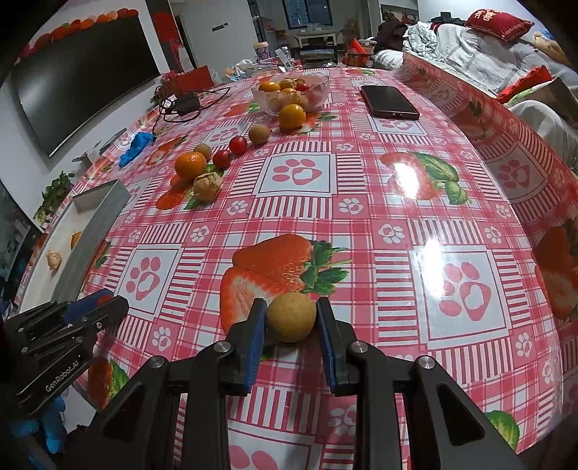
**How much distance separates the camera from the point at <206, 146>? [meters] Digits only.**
0.249

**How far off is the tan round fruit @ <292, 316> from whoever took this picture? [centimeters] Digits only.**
10.1

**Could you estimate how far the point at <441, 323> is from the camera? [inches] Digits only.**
4.2

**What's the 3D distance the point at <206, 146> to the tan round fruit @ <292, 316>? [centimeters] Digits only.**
24.4

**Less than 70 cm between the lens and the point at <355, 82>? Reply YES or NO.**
YES

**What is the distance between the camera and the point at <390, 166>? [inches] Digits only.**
7.6

